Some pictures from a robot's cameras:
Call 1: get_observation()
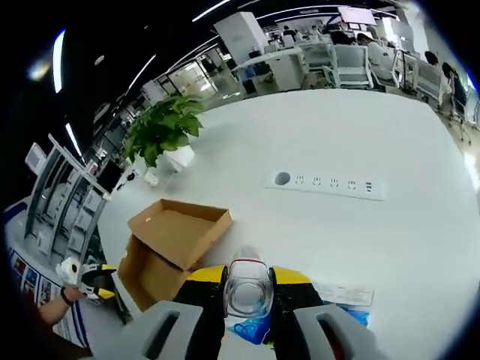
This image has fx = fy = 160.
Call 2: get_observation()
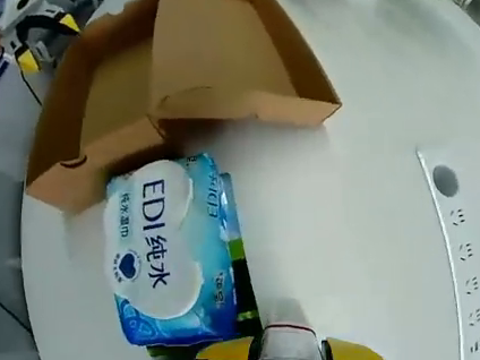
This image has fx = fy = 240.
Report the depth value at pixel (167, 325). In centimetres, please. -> 13.5
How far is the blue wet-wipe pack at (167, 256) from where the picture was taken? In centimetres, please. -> 14.2
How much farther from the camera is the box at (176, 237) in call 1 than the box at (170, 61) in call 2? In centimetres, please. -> 16.4
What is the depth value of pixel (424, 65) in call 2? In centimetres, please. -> 27.3
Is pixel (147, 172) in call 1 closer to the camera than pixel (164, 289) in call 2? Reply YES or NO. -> NO
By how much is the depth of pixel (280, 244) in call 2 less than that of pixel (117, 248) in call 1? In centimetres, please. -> 34.5
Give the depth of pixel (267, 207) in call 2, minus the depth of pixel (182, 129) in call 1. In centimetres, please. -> -30.2
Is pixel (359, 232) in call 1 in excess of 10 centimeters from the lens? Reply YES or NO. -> YES
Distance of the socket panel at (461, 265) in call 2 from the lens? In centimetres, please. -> 16.4
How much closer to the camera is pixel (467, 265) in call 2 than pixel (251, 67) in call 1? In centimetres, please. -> 295.4
